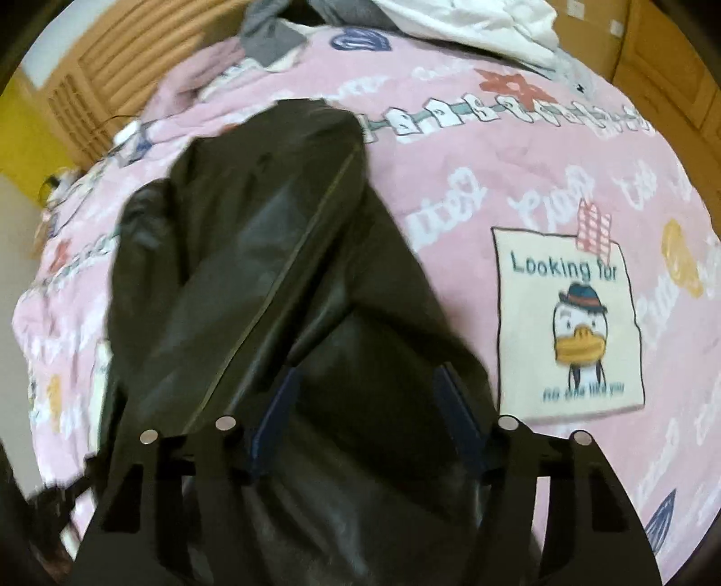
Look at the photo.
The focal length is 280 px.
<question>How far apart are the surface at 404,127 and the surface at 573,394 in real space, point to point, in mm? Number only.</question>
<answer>335</answer>
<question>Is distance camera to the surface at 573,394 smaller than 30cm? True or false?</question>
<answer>true</answer>
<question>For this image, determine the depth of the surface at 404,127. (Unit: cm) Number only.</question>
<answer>28.4</answer>
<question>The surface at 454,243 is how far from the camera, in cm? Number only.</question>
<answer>23.5</answer>
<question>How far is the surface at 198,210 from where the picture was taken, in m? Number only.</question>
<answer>0.257</answer>
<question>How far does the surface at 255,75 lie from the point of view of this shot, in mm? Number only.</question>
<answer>352</answer>
